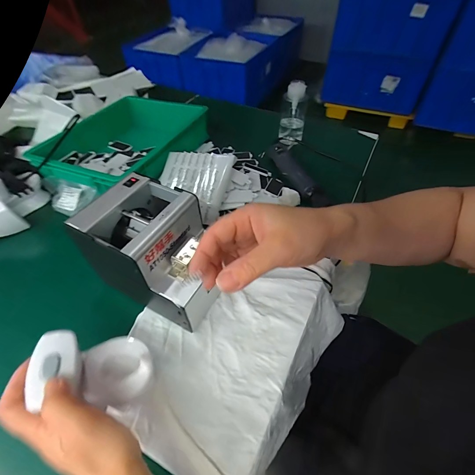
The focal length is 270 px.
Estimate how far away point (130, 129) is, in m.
0.595
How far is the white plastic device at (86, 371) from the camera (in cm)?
28.1
